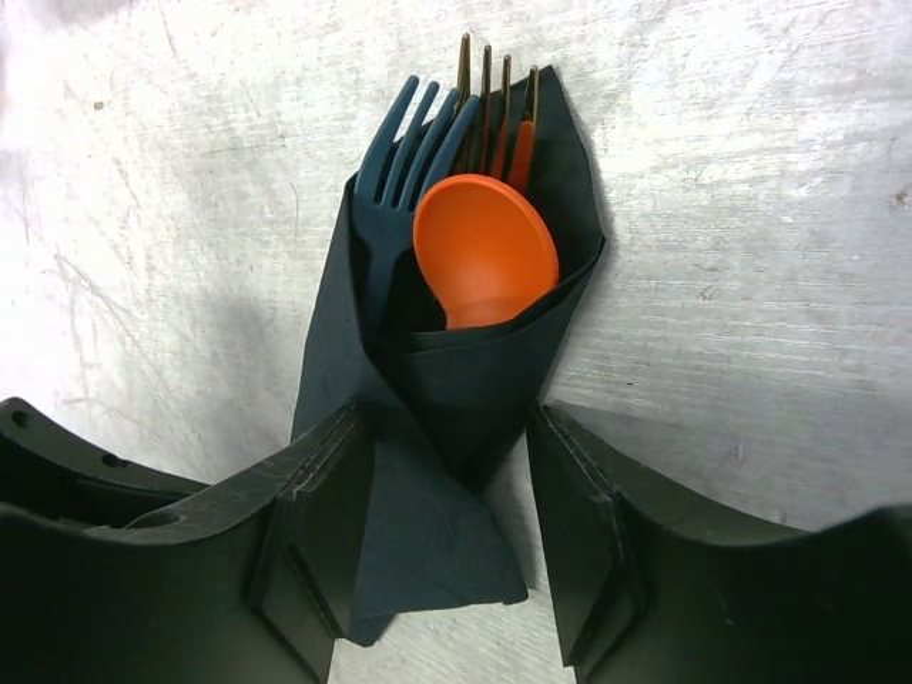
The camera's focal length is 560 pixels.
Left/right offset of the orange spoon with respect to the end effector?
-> Right: 1.0 cm.
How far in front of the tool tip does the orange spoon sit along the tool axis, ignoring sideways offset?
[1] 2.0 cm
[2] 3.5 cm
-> [1]
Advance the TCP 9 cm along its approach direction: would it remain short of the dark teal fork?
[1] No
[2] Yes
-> [1]
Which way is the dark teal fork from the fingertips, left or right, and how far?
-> Left: 0.8 cm.
